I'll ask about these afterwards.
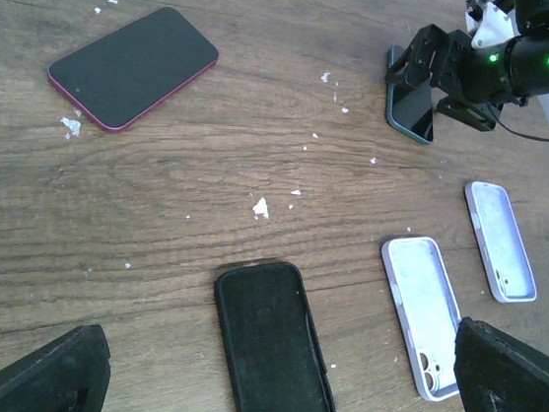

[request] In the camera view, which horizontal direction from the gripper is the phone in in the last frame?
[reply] left
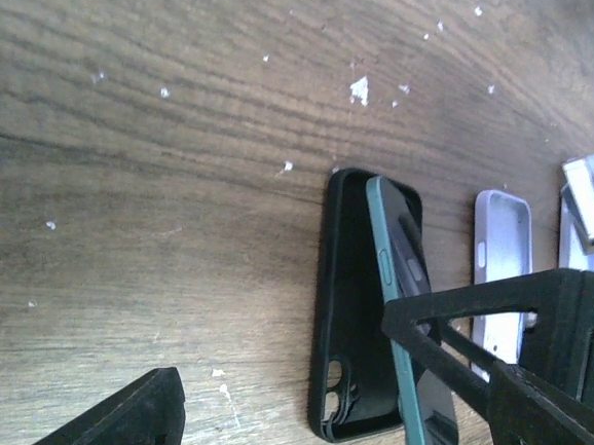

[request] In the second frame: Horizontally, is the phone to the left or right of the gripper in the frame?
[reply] right
